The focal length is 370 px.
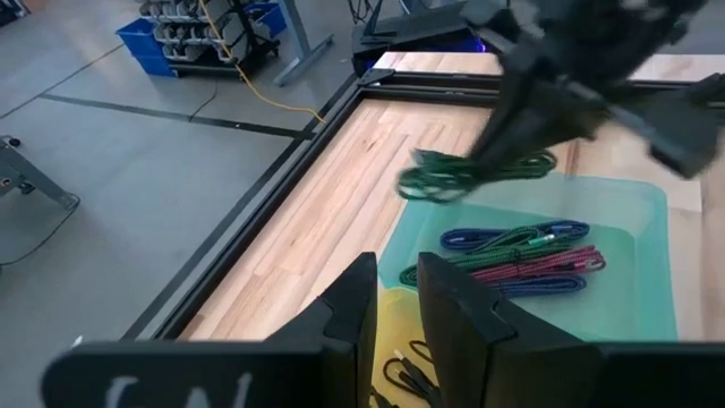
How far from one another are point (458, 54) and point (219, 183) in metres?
1.734

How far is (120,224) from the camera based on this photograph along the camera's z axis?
6.734 feet

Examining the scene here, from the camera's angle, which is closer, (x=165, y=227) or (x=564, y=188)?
(x=564, y=188)

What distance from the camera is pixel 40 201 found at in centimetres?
233.3

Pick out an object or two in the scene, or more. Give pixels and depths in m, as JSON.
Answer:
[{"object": "yellow bin", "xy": [402, 341], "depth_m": 0.388}]

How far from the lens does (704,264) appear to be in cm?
37.6

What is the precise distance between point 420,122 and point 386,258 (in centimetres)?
33.3

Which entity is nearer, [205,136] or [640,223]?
[640,223]

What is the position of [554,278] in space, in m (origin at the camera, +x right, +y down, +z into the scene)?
(0.202, 0.076, 0.391)

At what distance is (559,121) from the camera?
0.228 metres

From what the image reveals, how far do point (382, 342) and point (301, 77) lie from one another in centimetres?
273.9

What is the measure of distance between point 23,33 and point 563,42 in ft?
23.090

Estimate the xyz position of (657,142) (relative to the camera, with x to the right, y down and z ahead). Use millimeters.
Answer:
(144, -32, 178)

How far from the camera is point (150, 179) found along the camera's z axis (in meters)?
2.309

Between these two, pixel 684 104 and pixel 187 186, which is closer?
pixel 684 104

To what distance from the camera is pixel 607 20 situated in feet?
0.633

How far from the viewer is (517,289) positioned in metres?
0.394

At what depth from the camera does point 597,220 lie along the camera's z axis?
433 millimetres
